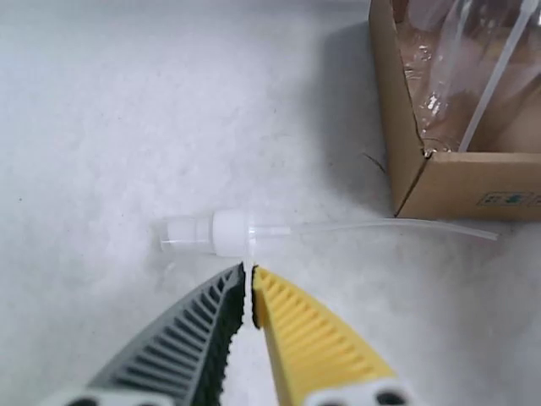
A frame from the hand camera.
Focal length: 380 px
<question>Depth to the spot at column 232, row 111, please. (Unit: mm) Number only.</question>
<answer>230</answer>
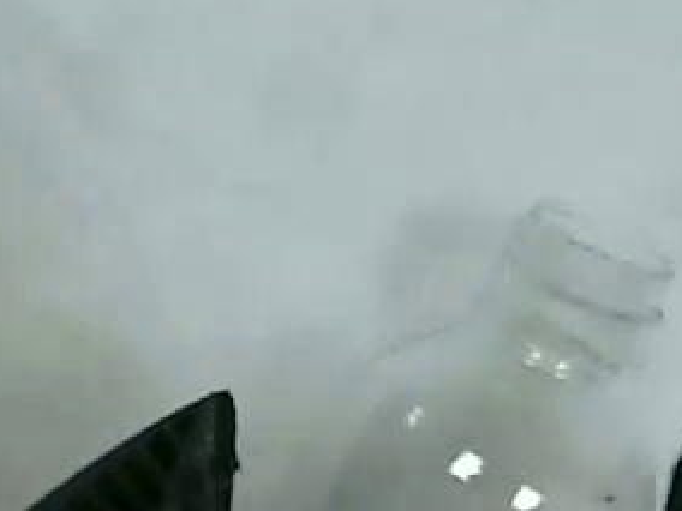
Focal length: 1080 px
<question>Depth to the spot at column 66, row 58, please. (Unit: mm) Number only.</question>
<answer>155</answer>
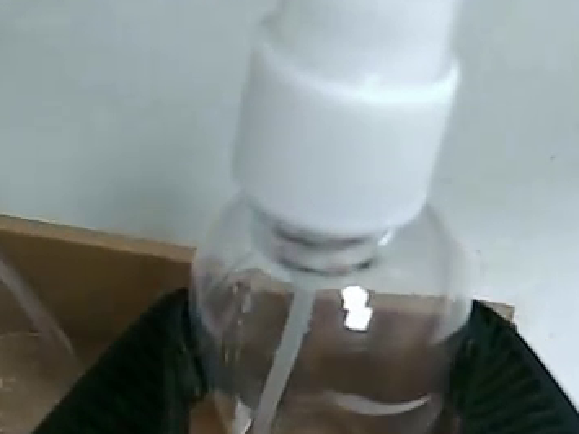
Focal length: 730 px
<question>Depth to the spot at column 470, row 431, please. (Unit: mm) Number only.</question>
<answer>102</answer>
